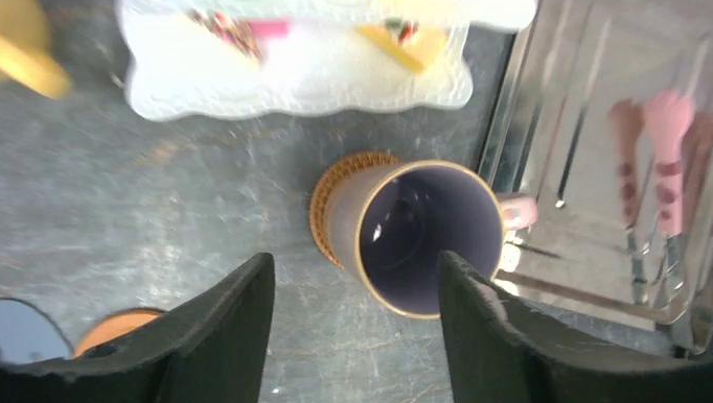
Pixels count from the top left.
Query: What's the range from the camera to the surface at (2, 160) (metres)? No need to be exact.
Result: 0.30
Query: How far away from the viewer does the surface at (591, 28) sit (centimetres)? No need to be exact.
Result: 40
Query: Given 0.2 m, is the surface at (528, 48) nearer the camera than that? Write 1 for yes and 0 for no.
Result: 0
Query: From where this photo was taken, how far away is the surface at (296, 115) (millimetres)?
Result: 344
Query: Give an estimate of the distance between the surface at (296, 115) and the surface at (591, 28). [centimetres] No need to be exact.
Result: 27
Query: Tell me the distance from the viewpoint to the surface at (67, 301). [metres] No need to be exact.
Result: 0.32
